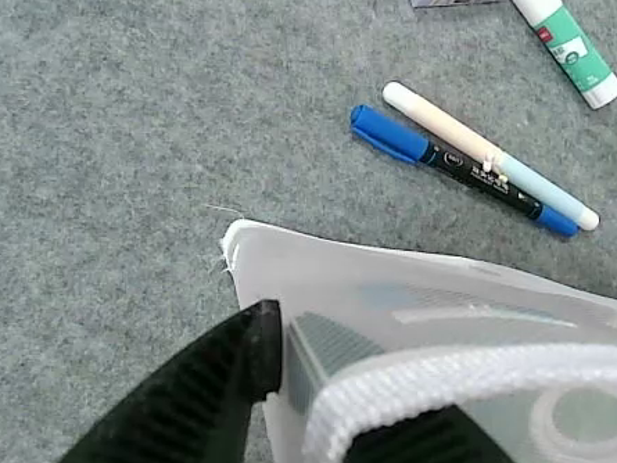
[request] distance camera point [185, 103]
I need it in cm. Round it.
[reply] 27cm
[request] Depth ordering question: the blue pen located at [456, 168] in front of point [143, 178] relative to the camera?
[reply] No
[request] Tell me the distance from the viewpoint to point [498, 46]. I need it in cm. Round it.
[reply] 32cm
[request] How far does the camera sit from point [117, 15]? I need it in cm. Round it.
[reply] 26cm
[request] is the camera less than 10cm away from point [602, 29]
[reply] No
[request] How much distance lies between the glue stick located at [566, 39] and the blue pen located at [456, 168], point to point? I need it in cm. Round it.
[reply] 9cm
